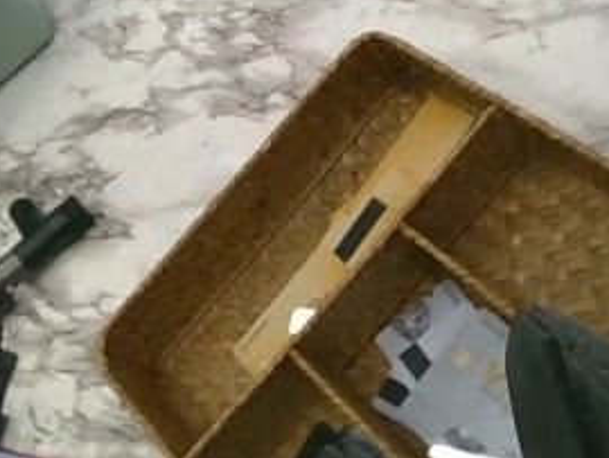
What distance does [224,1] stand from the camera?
2.181 feet

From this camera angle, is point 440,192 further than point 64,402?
No

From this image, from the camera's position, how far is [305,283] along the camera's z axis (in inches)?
20.54

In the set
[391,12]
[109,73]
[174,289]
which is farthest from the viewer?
[109,73]

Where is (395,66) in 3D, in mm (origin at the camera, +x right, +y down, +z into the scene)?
(54, -96, 523)

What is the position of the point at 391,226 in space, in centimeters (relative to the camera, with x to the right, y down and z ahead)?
(4.3, -0.1, 44.6)

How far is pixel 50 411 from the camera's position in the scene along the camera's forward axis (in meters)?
0.587

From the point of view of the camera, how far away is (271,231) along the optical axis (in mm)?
545

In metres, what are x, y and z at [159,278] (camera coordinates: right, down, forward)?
(-0.084, 0.028, 0.511)

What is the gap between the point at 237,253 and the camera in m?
0.542

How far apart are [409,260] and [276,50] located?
21.8cm

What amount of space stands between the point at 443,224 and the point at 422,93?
3.83 inches

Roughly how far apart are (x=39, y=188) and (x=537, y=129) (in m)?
0.402

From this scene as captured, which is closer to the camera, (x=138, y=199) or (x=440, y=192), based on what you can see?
(x=440, y=192)

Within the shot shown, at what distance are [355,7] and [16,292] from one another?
0.317m

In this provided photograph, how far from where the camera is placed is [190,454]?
0.449 meters

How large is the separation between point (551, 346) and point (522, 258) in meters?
0.351

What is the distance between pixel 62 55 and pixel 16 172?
0.353ft

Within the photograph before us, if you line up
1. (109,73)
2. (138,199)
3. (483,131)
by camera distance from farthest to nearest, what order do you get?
(109,73) → (138,199) → (483,131)

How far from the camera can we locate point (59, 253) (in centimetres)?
63.9

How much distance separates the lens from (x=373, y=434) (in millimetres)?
409

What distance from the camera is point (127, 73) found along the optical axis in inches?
26.89

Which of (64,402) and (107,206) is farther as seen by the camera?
(107,206)
